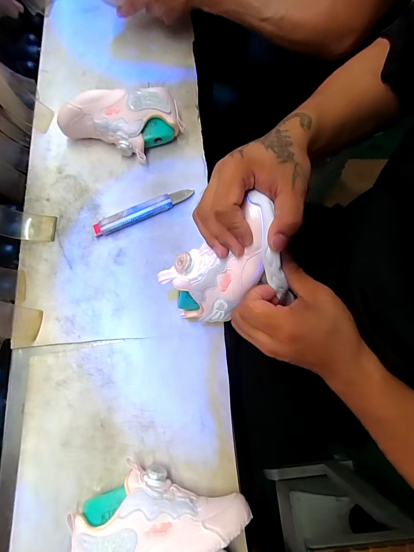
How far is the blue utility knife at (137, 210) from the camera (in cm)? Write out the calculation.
Edge pixels: (93, 231), (194, 191)
Actual size across the line of sight ≈ 16.8 cm
Apparent size = sqrt((194 - 93)^2 + (231 - 191)^2) = 109 px
Focal length ≈ 290 px
Distance from the camera = focal length * actual size / apparent size = 290 * 16.8 / 109 = 44.7 cm
